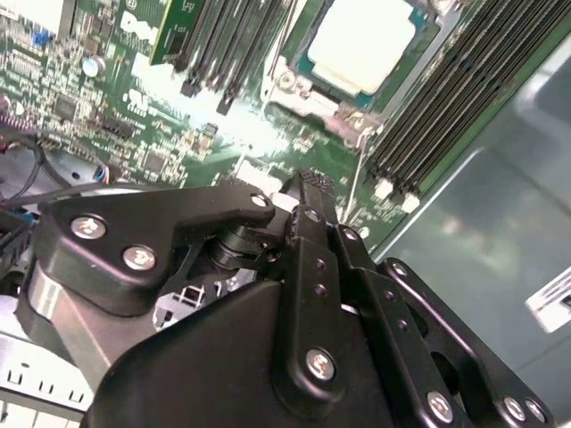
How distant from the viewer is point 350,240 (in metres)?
0.13

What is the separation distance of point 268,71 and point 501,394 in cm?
17.0

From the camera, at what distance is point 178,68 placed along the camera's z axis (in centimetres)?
18.5

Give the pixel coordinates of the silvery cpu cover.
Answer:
(361, 45)

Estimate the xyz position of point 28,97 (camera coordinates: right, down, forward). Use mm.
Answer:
(-150, -67, 205)

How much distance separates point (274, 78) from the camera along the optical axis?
0.629 ft

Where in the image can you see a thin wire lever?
[354,177]

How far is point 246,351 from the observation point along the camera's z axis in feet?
0.21

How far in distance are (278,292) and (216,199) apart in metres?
0.04

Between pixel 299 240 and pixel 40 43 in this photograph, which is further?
pixel 40 43

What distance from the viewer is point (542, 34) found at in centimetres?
17.8

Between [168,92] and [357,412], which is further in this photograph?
[168,92]

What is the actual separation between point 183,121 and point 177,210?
0.449 feet

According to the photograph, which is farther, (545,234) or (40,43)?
(40,43)

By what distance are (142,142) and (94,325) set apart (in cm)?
17.5

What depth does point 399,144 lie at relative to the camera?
212 mm

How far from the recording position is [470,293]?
0.548ft

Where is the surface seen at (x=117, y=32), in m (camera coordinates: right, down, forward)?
(-0.088, -0.095, 0.185)

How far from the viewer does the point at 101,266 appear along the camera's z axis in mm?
63
